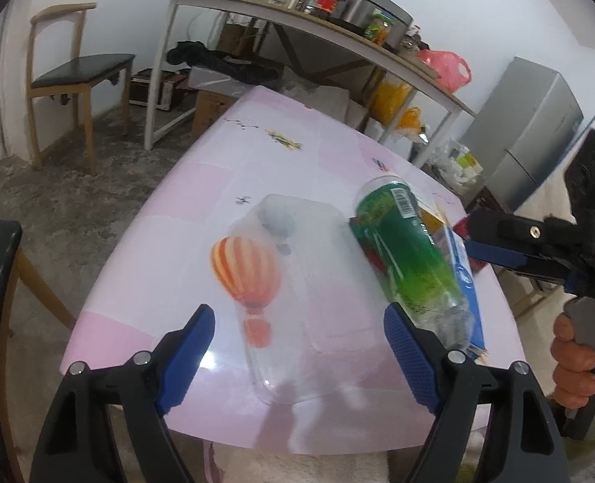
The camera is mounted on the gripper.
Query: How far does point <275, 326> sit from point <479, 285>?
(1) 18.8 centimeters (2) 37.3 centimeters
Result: 2
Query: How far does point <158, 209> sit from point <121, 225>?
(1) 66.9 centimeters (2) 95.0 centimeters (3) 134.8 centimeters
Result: 1
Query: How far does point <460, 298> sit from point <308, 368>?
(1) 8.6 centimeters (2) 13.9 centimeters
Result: 2
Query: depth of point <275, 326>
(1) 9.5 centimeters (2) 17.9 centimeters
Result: 2
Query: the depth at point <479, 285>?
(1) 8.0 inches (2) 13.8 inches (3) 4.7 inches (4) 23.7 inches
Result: 2
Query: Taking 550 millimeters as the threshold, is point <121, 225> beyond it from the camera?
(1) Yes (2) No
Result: 1
